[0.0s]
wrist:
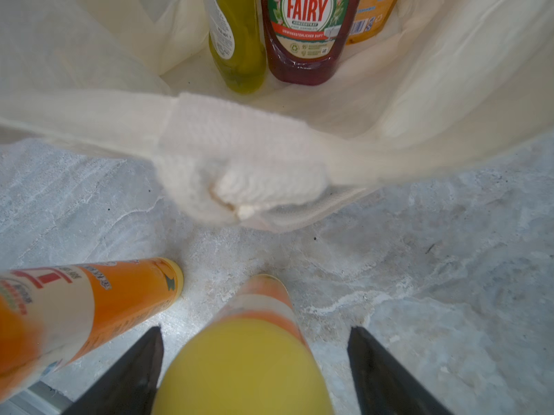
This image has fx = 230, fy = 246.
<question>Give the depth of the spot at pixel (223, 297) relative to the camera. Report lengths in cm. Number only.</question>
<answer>25.7</answer>
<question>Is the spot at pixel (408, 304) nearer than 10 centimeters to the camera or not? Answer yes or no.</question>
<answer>No</answer>
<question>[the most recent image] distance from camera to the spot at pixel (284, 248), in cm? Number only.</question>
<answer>26.6</answer>
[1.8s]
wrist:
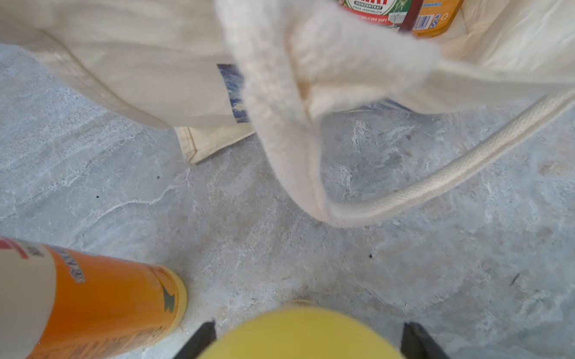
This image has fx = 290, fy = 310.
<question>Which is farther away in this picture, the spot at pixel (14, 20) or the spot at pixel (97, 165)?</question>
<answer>spot at pixel (97, 165)</answer>
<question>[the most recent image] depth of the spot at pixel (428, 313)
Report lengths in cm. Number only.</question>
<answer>22.9</answer>
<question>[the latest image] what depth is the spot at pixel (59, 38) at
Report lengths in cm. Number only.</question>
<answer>10.4</answer>
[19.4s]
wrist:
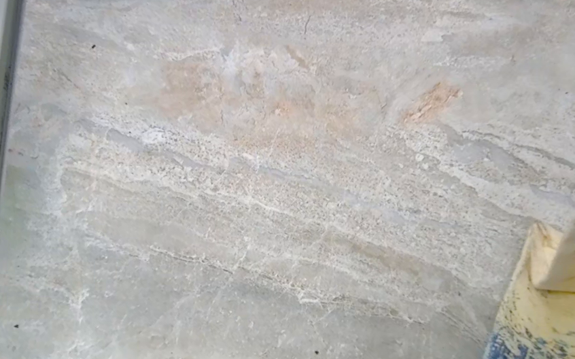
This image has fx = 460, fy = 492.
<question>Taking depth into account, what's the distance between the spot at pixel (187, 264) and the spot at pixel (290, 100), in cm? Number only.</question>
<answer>13.9</answer>
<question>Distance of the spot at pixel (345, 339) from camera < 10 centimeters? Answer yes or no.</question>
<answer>No</answer>
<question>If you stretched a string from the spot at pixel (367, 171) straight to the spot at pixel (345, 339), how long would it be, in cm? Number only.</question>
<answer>11.1</answer>
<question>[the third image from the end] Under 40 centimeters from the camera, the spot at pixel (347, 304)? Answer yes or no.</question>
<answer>Yes</answer>
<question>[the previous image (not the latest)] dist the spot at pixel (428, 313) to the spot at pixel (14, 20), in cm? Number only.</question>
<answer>28.0</answer>
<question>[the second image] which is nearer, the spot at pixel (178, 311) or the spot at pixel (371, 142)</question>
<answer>spot at pixel (178, 311)</answer>
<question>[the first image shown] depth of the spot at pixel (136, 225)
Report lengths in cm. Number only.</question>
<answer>26.9</answer>
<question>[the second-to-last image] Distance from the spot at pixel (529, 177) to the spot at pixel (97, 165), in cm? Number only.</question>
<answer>41.7</answer>
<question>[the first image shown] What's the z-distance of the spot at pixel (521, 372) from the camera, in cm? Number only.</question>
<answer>25.1</answer>
